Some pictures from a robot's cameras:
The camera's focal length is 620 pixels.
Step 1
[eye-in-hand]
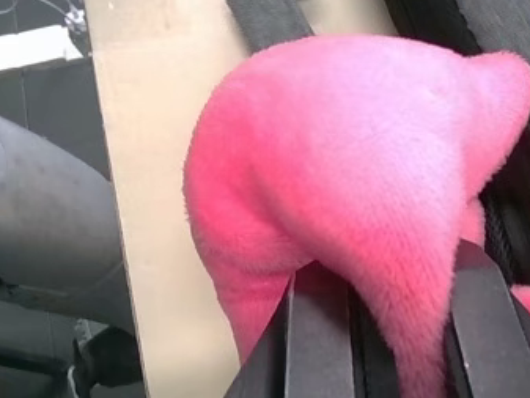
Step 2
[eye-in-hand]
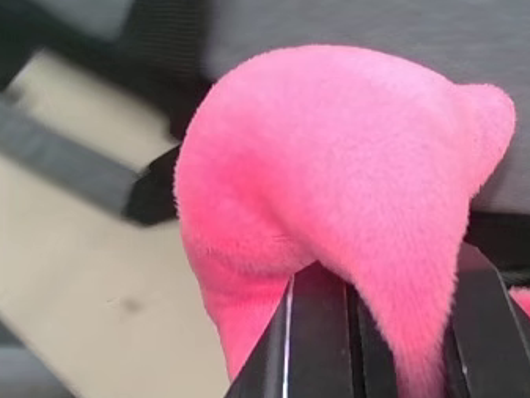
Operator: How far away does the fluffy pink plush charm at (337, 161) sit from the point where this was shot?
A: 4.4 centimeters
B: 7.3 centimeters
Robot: B
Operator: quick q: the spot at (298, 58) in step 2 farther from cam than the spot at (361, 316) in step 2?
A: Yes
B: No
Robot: A
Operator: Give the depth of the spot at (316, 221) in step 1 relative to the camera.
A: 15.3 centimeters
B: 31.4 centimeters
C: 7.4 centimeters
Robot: C
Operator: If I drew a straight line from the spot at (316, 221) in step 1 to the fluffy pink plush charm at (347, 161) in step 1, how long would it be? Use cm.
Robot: 0.8 centimeters
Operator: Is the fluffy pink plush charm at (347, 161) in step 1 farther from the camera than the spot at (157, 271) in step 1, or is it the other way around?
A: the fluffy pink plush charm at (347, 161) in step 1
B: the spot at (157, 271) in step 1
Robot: B
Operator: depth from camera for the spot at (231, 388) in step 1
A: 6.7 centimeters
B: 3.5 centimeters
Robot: A
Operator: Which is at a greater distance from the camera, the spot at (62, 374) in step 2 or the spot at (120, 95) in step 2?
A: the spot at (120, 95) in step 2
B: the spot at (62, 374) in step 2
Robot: A
